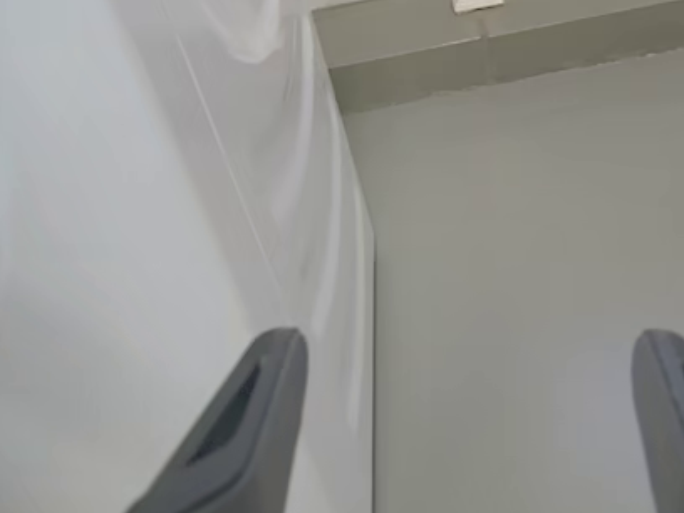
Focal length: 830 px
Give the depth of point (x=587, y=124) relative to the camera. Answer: 99.5 centimeters
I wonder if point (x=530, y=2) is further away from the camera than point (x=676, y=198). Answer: yes
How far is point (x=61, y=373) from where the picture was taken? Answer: 45.5 centimeters
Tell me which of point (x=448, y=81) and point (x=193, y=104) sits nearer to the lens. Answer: point (x=193, y=104)
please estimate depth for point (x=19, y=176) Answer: 38.2 centimeters
